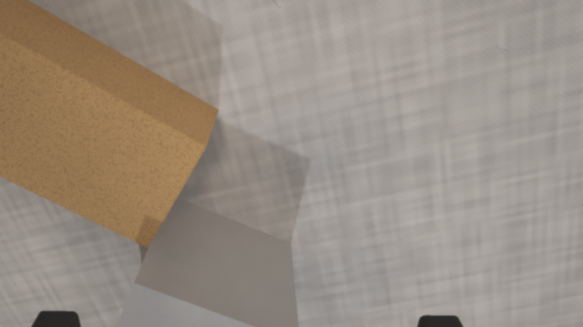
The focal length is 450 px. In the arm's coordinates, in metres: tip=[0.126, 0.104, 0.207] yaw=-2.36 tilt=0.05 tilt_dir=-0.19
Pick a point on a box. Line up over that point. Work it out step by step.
Box: at (54, 111)
Going straight down, the gripper lands at: (257, 127)
Offset right in the picture ≈ -0.086 m
Offset up in the picture ≈ 0.024 m
Picture right, in the arm's axes = (cos(yaw), sin(yaw)) = (cos(-2.36), sin(-2.36)) = (-0.710, -0.704)
Picture up, in the arm's axes = (-sin(yaw), cos(yaw)) = (0.704, -0.710)
Move = offset right × picture right + offset up × picture up = -0.086 × (-0.710, -0.704) + 0.024 × (0.704, -0.710) = (0.078, 0.044) m
Target = tip + move = (0.126, 0.104) + (0.078, 0.044) = (0.204, 0.148) m
Length of the move = √(0.078² + 0.044²) = 0.090 m
Lined up already (within 0.02 m)? 0.090 ≥ 0.02, so no
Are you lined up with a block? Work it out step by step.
Block: at (208, 310)
Going straight down, the gripper lands at: (257, 127)
Offset right in the picture ≈ -0.020 m
Offset up in the picture ≈ -0.059 m
Picture right, in the arm's axes = (cos(yaw), sin(yaw)) = (cos(-2.36), sin(-2.36)) = (-0.710, -0.704)
Picture up, in the arm's axes = (-sin(yaw), cos(yaw)) = (0.704, -0.710)
Move = offset right × picture right + offset up × picture up = -0.020 × (-0.710, -0.704) + (-0.059) × (0.704, -0.710) = (-0.027, 0.056) m
Target = tip + move = (0.126, 0.104) + (-0.027, 0.056) = (0.099, 0.160) m
Length of the move = √((-0.027)² + 0.056²) = 0.062 m
Lined up (within 0.02 m)? 0.062 ≥ 0.02, so no
